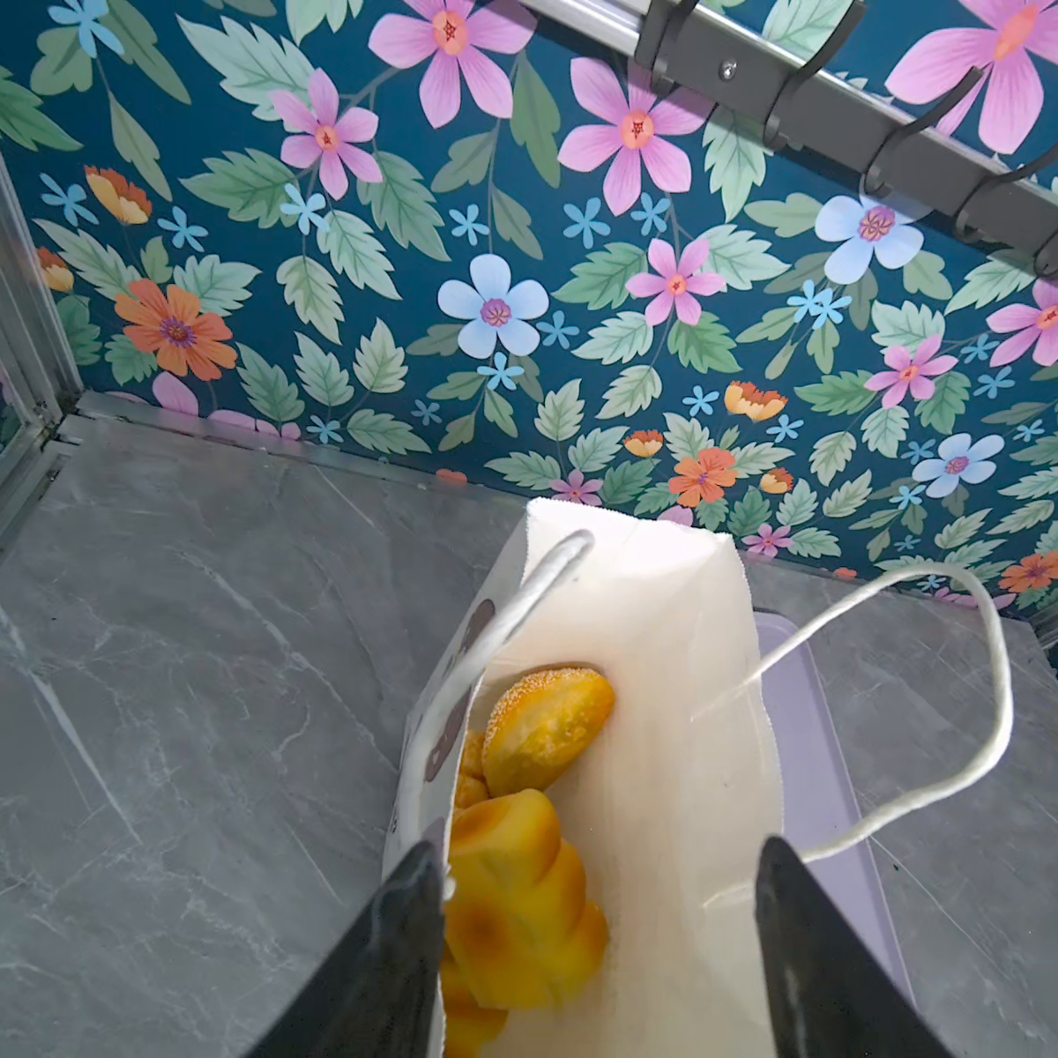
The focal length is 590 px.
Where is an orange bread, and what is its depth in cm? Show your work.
Pixel: (553, 711)
Opposite edges: (503, 694), (573, 760)
Span in pixels = sqrt((573 - 503)^2 + (760 - 694)^2) = 96 px
Actual span ≈ 5.1 cm
Depth = focal length * actual span / span in pixels = 590 * 5.1 / 96 = 31.3 cm
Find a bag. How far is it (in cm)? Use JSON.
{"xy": [617, 592], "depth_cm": 30.8}
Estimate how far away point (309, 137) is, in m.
0.387
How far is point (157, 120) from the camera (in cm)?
37.7
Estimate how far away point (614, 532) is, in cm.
27.8
